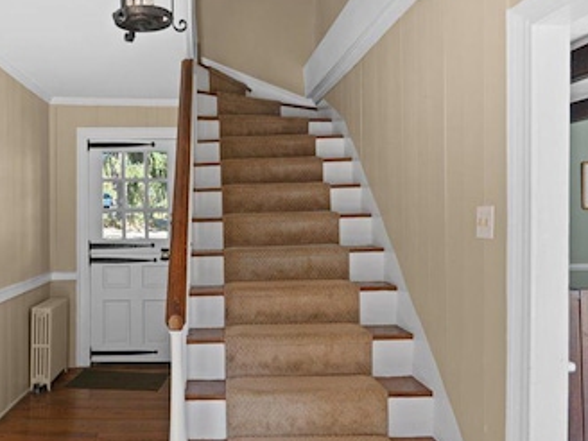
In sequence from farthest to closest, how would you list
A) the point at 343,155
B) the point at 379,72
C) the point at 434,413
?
the point at 343,155, the point at 379,72, the point at 434,413

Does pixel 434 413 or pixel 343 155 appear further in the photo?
pixel 343 155

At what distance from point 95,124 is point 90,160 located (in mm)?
308

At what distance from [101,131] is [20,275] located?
5.06 feet

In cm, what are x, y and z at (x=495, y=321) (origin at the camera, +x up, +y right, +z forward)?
(-34, 66, 234)

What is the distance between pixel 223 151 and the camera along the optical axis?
461cm

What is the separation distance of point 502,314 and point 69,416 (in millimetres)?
3015

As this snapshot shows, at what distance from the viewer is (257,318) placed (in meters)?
3.34

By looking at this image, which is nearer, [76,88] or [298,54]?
[76,88]

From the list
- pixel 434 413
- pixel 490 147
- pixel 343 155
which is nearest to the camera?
pixel 490 147

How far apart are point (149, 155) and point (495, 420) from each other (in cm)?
407

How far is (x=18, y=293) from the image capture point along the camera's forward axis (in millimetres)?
4552

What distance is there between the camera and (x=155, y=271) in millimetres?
5689

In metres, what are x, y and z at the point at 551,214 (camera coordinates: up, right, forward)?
(0.02, 0.75, 2.13)

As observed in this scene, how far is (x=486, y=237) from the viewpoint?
7.82 feet

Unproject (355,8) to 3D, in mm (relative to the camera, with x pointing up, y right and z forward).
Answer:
(1246, 347, 4097)

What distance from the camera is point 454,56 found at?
2663mm

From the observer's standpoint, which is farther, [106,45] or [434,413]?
[106,45]

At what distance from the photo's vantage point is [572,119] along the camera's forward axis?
608 cm

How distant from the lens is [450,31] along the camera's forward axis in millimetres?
2704

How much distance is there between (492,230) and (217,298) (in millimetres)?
1441

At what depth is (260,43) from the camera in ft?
20.0

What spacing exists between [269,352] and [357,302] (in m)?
0.59
